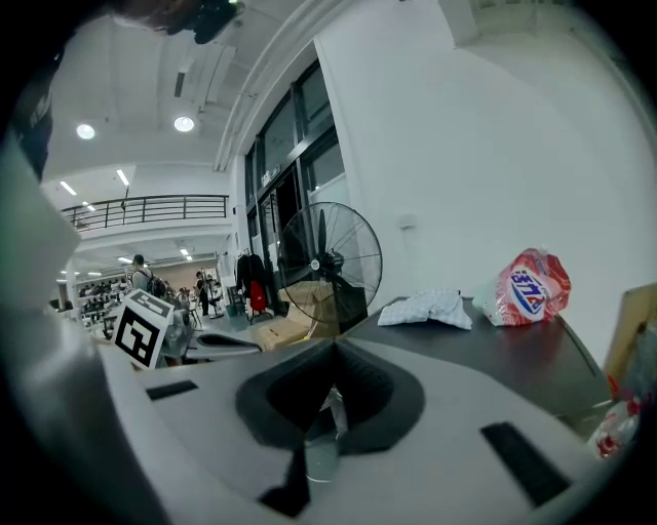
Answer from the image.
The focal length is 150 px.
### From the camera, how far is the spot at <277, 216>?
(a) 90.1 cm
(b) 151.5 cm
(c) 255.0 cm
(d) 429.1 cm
(c) 255.0 cm

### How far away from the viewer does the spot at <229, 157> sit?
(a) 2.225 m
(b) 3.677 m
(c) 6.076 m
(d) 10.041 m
(b) 3.677 m

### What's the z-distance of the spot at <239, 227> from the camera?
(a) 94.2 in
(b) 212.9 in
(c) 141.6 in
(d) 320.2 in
(c) 141.6 in

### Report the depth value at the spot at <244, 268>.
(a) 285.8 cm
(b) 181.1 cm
(a) 285.8 cm

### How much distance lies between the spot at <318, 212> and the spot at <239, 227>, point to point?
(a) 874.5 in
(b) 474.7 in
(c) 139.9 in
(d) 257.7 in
(c) 139.9 in

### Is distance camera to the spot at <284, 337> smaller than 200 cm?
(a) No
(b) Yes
(b) Yes

